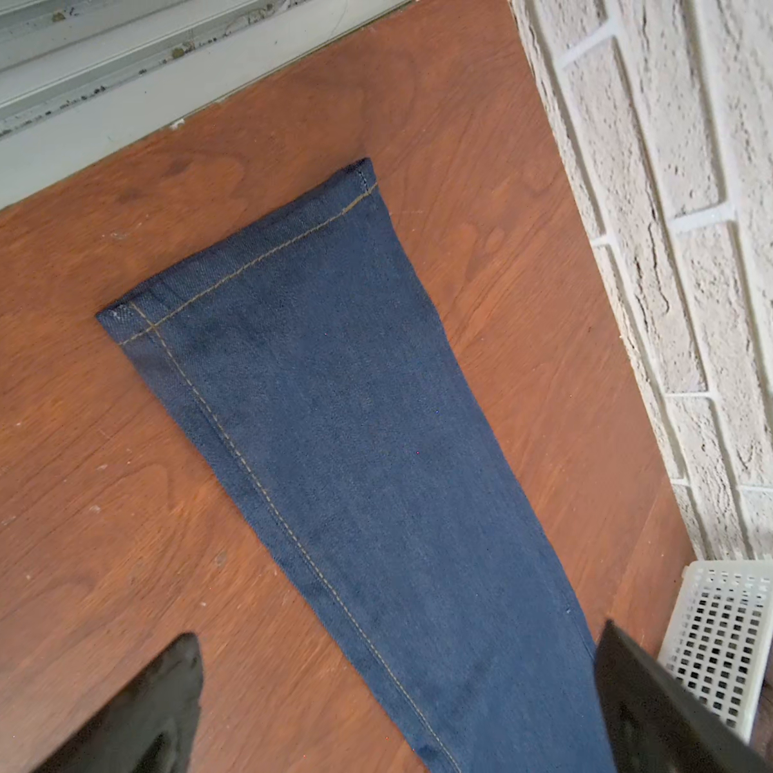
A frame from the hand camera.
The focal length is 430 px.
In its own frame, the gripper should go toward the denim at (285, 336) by 5.7 cm to the left and 1.5 cm up.
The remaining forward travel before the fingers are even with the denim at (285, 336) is 15.6 cm.
